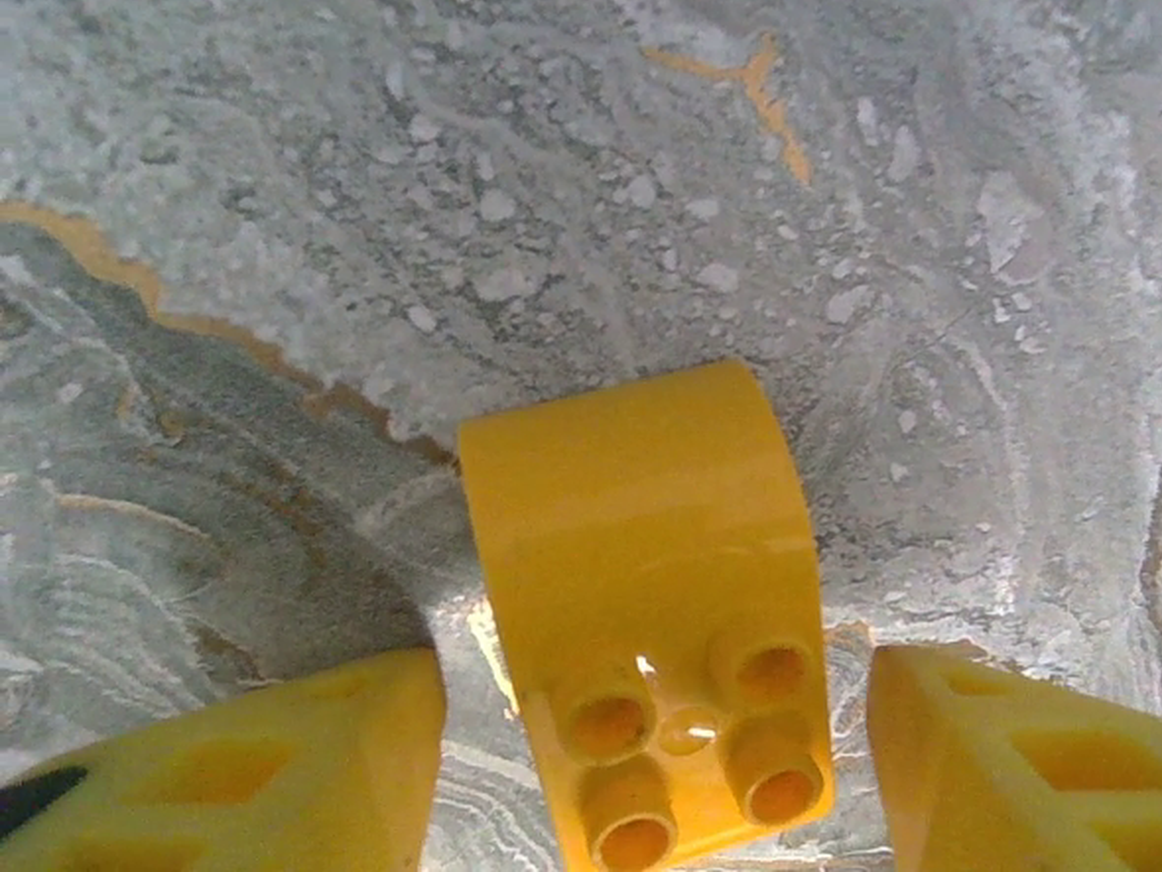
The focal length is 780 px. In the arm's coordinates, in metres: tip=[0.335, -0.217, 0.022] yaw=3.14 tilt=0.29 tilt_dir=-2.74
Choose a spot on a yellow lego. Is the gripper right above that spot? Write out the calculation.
Yellow lego: at (641, 599)
Going straight down, the gripper lands at: (650, 691)
Offset right in the image ≈ -0.004 m
Offset up in the image ≈ 0.023 m
Image right, in the arm's axes = (cos(yaw), sin(yaw)) = (cos(3.14), sin(3.14)) = (-1.000, 0.002)
Image up, in the arm's axes = (-sin(yaw), cos(yaw)) = (-0.002, -1.000)
Move = offset right × image right + offset up × image up = -0.004 × (-1.000, 0.002) + 0.023 × (-0.002, -1.000) = (0.004, -0.023) m
Goal = tip + move = (0.335, -0.217) + (0.004, -0.023) = (0.339, -0.240) m
Length of the move = √(0.004² + (-0.023)²) = 0.023 m
Lined up (within 0.02 m)? 0.023 ≥ 0.02, so no
